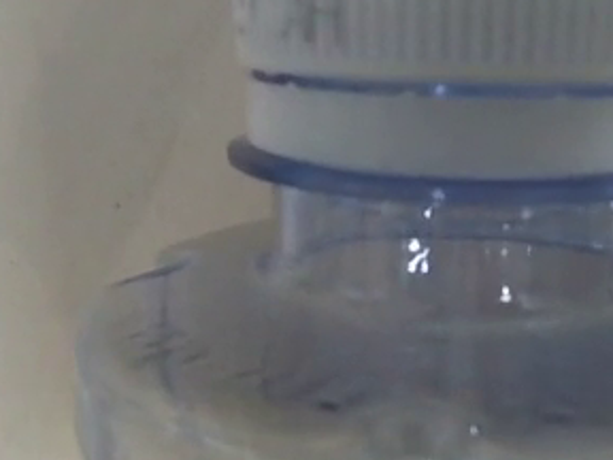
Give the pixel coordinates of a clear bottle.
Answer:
(471, 441)

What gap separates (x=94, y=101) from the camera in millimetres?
105

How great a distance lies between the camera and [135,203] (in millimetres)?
107

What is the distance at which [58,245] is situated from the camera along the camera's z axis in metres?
0.11

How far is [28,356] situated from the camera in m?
0.12

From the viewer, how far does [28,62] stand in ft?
0.35

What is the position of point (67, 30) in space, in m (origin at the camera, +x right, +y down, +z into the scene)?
(-0.027, -0.023, 0.103)

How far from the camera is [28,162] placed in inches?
4.29

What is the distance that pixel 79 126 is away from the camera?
0.11 m

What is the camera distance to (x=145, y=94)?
10.3 cm

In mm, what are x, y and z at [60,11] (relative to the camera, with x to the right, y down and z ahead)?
(-28, -25, 103)
